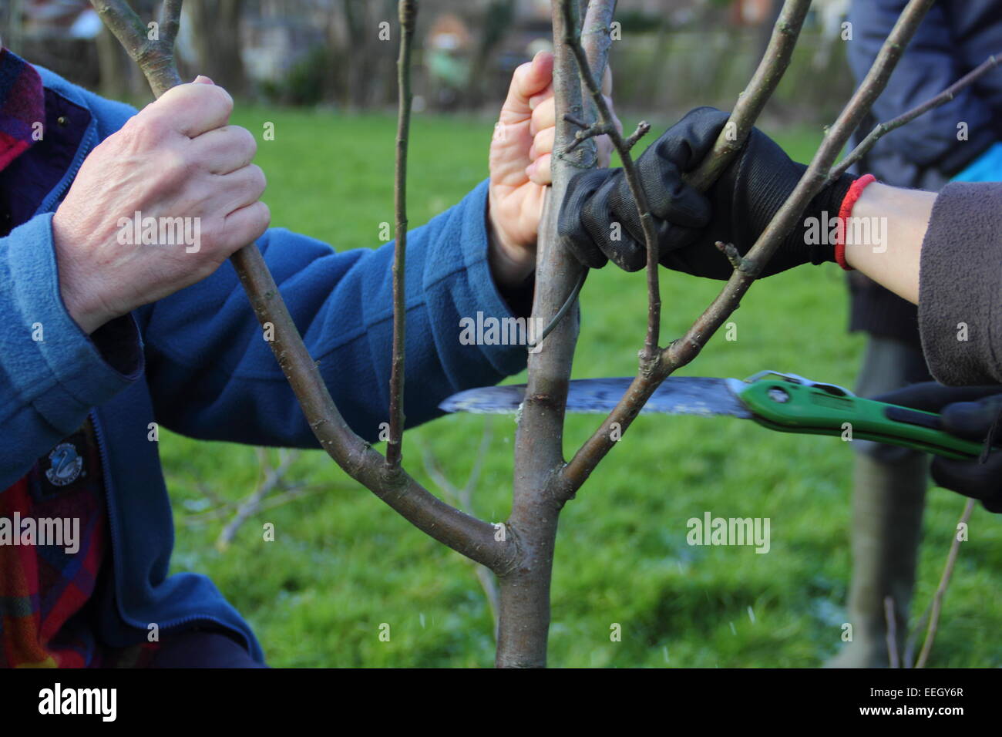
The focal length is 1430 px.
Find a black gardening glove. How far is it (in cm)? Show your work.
Pixel: (694, 207)
Opposite edges: (561, 213), (848, 190)
Size in pixels = sqrt((848 - 561)**2 + (213 - 190)**2) = 288 px
True size ~ 19.0 cm
Depth = focal length * true size / size in pixels = 1430 * 19.0 / 288 = 94.3 cm
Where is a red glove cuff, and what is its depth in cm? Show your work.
Pixel: (847, 214)
Opposite edges: (837, 263), (861, 176)
Size in pixels = sqrt((861 - 837)**2 + (263 - 176)**2) = 90 px
True size ~ 5.9 cm
Depth = focal length * true size / size in pixels = 1430 * 5.9 / 90 = 93.7 cm
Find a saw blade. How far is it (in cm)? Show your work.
Pixel: (610, 397)
Opposite edges: (439, 406), (737, 397)
Size in pixels = sqrt((737 - 439)**2 + (406 - 397)**2) = 298 px
True size ~ 20.6 cm
Depth = focal length * true size / size in pixels = 1430 * 20.6 / 298 = 98.9 cm
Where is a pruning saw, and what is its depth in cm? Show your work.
Pixel: (748, 403)
Opposite edges: (447, 399), (980, 443)
Size in pixels = sqrt((980 - 447)**2 + (443 - 399)**2) = 535 px
True size ~ 36.9 cm
Depth = focal length * true size / size in pixels = 1430 * 36.9 / 535 = 98.6 cm
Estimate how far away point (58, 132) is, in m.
1.08
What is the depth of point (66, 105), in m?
1.09
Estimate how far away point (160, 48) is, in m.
0.90
